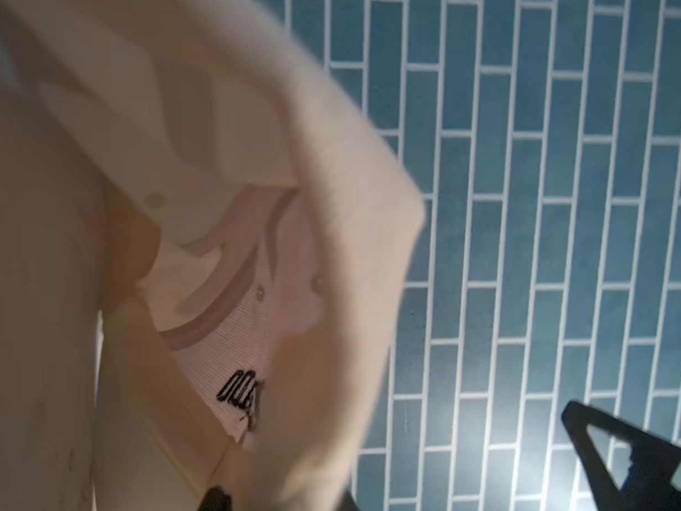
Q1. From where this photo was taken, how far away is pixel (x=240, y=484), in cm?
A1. Depth: 8.1 centimeters.

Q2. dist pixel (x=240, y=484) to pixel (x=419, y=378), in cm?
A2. Close to 39.9 centimeters.

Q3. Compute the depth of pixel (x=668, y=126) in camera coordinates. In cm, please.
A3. Somewhere near 50.9 centimeters.

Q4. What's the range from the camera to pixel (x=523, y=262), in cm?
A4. Its depth is about 47.4 centimeters.

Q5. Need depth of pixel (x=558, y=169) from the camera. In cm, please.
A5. 47.6 centimeters from the camera.

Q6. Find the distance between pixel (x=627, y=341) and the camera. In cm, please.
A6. Roughly 52.1 centimeters from the viewpoint.

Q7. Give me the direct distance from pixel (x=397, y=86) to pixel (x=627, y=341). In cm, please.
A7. The distance is about 40.4 centimeters.

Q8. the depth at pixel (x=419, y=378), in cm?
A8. That's 45.4 centimeters.

